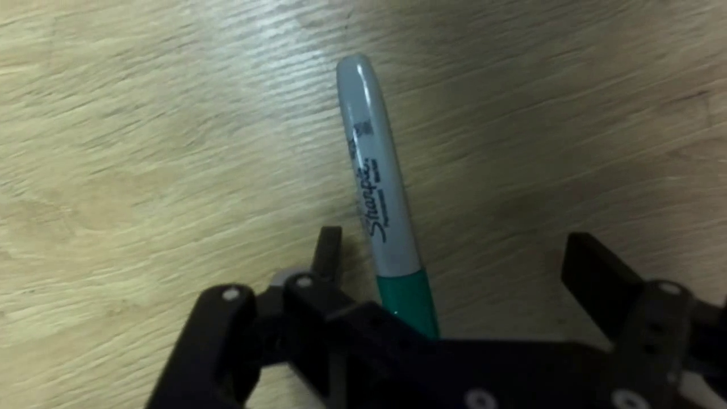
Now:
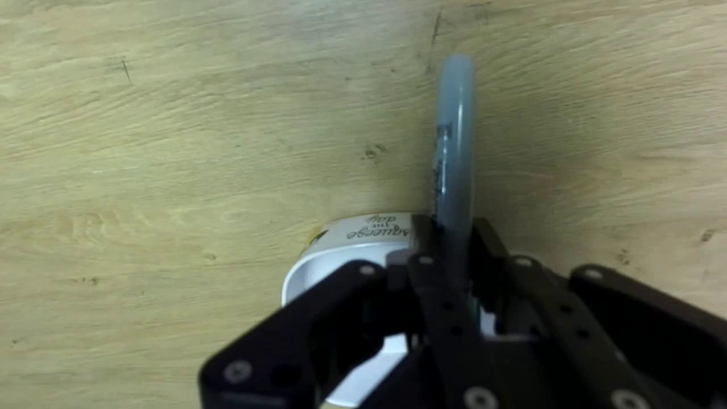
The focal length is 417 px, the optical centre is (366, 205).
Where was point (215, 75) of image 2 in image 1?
[524, 197]
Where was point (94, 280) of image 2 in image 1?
out of view
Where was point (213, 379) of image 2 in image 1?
on the gripper
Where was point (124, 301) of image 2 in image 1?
out of view
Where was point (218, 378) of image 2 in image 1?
on the gripper
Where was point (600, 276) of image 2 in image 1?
on the gripper
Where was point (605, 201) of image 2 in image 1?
out of view
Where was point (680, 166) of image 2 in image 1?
out of view
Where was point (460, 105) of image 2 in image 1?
moved
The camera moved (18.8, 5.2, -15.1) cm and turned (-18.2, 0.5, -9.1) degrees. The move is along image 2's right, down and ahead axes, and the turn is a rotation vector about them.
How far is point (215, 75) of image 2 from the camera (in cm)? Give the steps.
In image 1: (524, 197)
Lens distortion: small
Without the rotation = (524, 197) rotated by (18.2, -0.5, 9.1) degrees = (538, 87)
Disparity in x = 538 − 215 = 323 px
Pixels from centre = 538 − 366 = 172 px
Depth = (focal length × move right − pixels from centre × move ahead) / disparity = (417 × 18.8 − 172 × (-15.1)) / 323 = (7839.6 − (-2597.2)) / 323 = 10436.8 / 323 = 32.3 cm
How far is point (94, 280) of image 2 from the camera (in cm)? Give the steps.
In image 1: out of view, so can't triangulate
Estimated depth ≈ 40.9 cm
